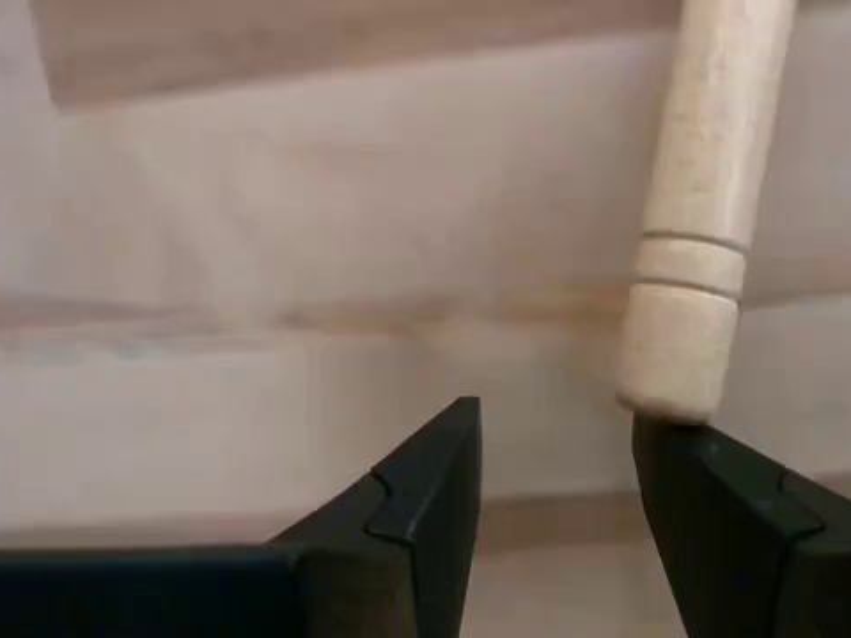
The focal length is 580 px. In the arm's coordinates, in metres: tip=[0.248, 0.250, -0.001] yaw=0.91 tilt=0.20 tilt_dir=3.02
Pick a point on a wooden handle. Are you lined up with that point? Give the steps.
Wooden handle: at (701, 213)
Spot straight below the gripper: (570, 400)
Gap right in the image ≈ 0.020 m
Gap up in the image ≈ 0.038 m
Image right, in the arm's axes = (cos(yaw), sin(yaw)) = (cos(0.91), sin(0.91)) = (0.614, 0.790)
Image up, in the arm's axes = (-sin(yaw), cos(yaw)) = (-0.790, 0.614)
Move = gap right × image right + gap up × image up = 0.020 × (0.614, 0.790) + 0.038 × (-0.790, 0.614) = (-0.018, 0.039) m
New position = tip + move = (0.248, 0.250) + (-0.018, 0.039) = (0.230, 0.289) m
Length of the move = √((-0.018)² + 0.039²) = 0.043 m
Lined up (within 0.02 m)? 0.043 ≥ 0.02, so no
